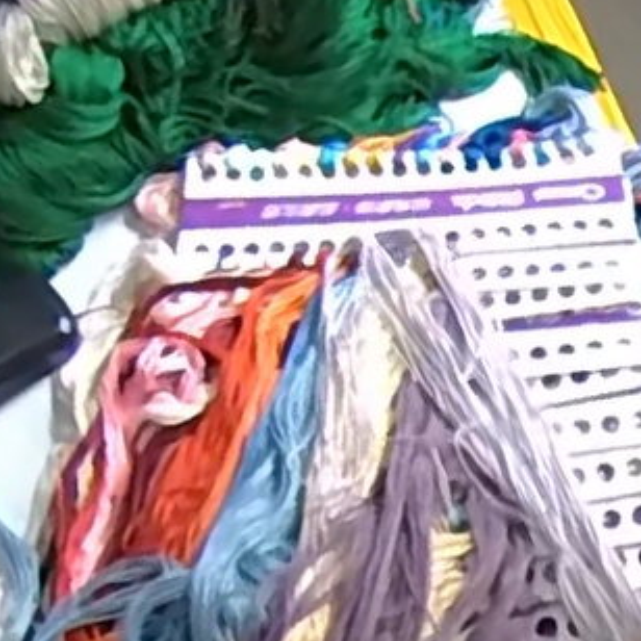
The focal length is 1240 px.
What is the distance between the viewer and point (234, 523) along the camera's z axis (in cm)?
54.7

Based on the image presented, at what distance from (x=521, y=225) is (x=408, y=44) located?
0.138m

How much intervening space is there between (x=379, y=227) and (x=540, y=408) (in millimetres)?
143

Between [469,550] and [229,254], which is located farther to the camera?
[229,254]

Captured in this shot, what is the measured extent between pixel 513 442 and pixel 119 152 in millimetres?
271

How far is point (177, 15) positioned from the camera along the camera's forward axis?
672 mm

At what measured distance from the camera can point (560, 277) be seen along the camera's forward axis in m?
0.623

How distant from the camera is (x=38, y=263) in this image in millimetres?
676

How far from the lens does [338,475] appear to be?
0.565 m

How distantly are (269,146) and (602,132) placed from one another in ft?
0.625

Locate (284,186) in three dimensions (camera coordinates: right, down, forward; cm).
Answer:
(-2.1, -7.7, 70.3)

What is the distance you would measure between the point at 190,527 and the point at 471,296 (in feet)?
0.587

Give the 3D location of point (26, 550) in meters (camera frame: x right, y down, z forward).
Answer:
(-0.140, 0.109, 0.603)

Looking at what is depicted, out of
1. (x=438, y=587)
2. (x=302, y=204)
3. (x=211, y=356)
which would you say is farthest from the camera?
(x=302, y=204)

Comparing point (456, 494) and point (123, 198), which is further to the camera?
point (123, 198)

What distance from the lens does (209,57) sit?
68.9 cm

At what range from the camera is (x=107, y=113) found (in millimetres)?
650

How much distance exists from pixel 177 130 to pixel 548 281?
23.0 centimetres

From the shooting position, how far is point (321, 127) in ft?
2.348

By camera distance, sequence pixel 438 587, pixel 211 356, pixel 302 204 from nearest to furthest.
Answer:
pixel 438 587
pixel 211 356
pixel 302 204

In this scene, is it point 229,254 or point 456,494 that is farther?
point 229,254

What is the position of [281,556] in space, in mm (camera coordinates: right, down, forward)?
(-17, 103, 549)

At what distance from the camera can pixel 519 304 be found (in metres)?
0.617
